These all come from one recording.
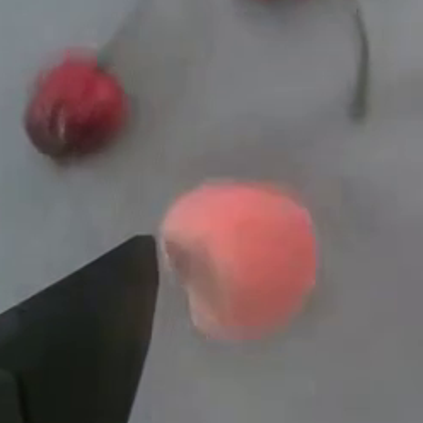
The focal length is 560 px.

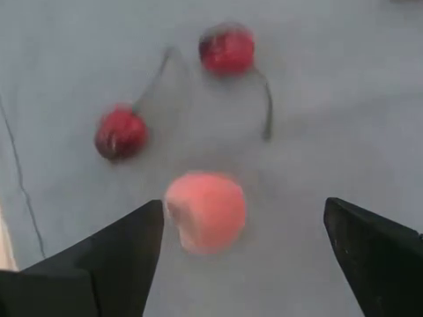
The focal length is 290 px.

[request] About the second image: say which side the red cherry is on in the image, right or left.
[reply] left
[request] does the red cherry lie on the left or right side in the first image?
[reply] left
